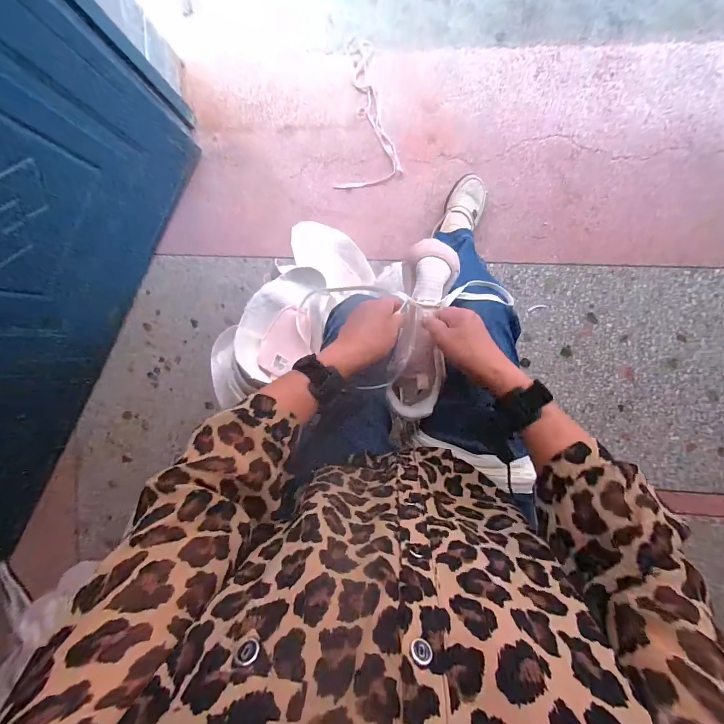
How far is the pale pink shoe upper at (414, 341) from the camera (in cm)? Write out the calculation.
Edge pixels: (437, 240), (410, 421)
Actual size ≈ 25.8 cm
Size in the image = √((437 − 410)² + (421 − 240)²) = 183 px
Focal length ≈ 350 px
Depth = focal length × actual size ÷ size in the image = 350 × 25.8 ÷ 183 = 49.3 cm
